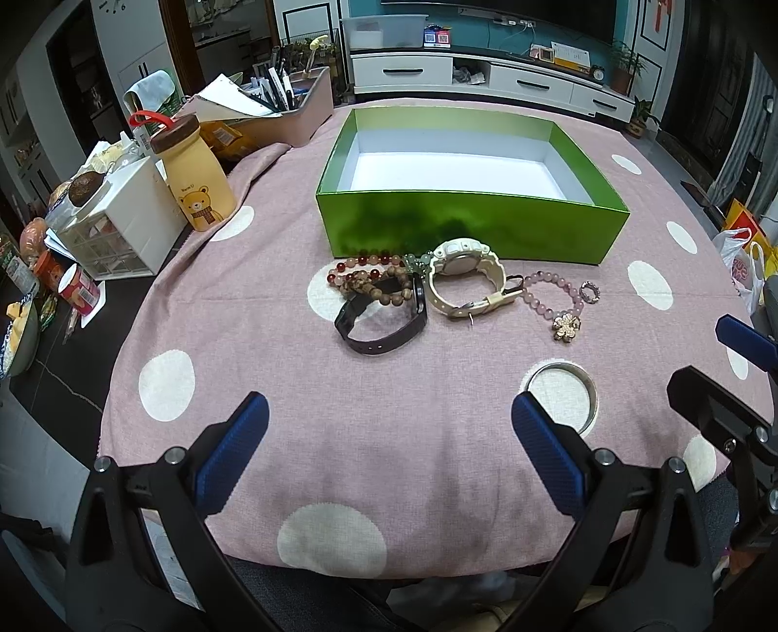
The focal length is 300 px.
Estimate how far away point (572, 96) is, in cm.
133.1
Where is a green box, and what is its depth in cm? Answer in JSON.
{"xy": [401, 169], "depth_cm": 34.8}
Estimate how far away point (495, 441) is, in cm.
17.6
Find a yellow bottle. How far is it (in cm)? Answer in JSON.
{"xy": [201, 189], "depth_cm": 27.3}
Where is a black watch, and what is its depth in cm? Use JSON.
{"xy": [358, 304], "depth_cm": 22.9}
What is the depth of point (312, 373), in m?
0.211
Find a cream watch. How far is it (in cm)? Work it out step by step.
Pixel: (455, 257)
Opposite edges: (433, 250), (496, 308)
Apparent size = √((496 − 433)² + (308 − 250)²) = 86 px
Actual size ≈ 6.5 cm
Depth = focal length × actual size ÷ apparent size = 300 × 6.5 ÷ 86 = 22.7 cm
